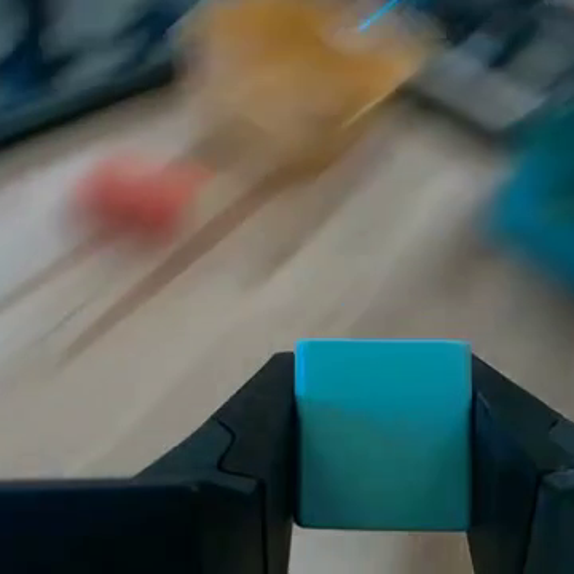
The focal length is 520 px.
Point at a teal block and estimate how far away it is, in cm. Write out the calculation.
Pixel: (380, 389)
Endpoints: (383, 340), (383, 530)
Apparent span = 530 - 340 = 190 px
Real span: about 3.0 cm
Depth = focal length * real span / apparent span = 520 * 3.0 / 190 = 8.2 cm
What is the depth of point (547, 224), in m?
0.402
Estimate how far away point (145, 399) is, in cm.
24.6
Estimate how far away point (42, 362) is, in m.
0.242
